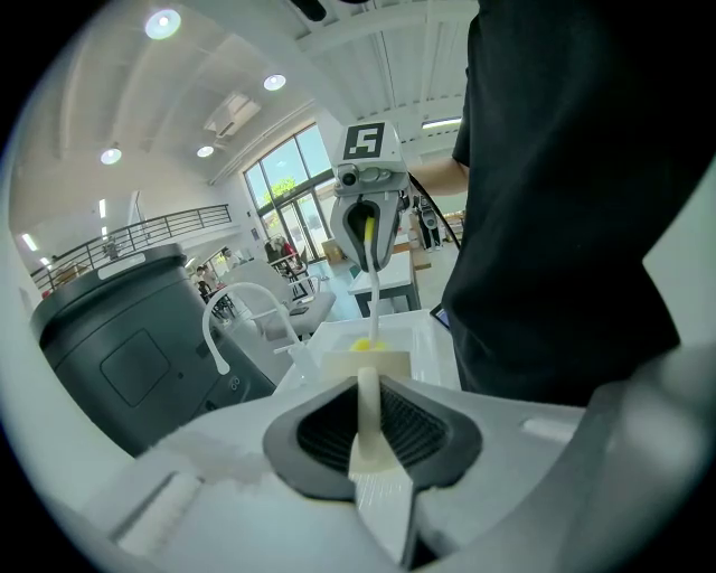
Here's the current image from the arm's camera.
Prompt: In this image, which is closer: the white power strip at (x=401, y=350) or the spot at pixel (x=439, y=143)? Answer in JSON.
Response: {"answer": null}

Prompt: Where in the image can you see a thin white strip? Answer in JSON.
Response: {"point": [366, 430]}

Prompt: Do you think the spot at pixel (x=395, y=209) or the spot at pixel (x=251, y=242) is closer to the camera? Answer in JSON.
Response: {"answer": "spot at pixel (x=395, y=209)"}

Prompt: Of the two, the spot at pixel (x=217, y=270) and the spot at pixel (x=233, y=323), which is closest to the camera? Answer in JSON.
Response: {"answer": "spot at pixel (x=233, y=323)"}

